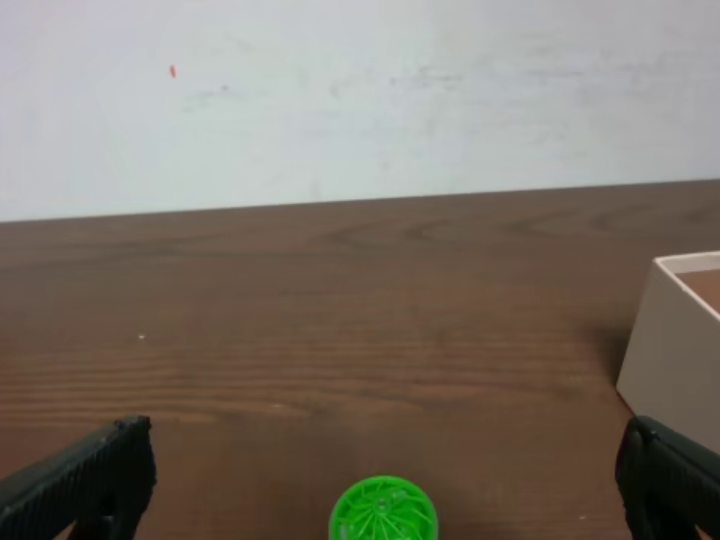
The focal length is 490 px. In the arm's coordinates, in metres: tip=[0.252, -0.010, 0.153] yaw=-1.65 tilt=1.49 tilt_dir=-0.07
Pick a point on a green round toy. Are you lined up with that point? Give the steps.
Green round toy: pixel (383, 510)
Going straight down, the gripper lands: below the image
Gap right in the image: about -0.002 m
Gap up in the image: about 0.073 m
Image right, in the arm's axes = (cos(yaw), sin(yaw)) = (cos(-1.65), sin(-1.65)) = (-0.079, -0.997)
Image up, in the arm's axes = (-sin(yaw), cos(yaw)) = (0.997, -0.079)
Move = gap right * image right + gap up * image up = -0.002 * (-0.079, -0.997) + 0.073 * (0.997, -0.079) = (0.073, -0.004) m
Target = tip + move = (0.252, -0.010) + (0.073, -0.004) = (0.325, -0.014) m
Length of the move = sqrt(0.073^2 + (-0.004)^2) = 0.073 m
Lined up (within 0.02 m)? 0.073 >= 0.02, so no
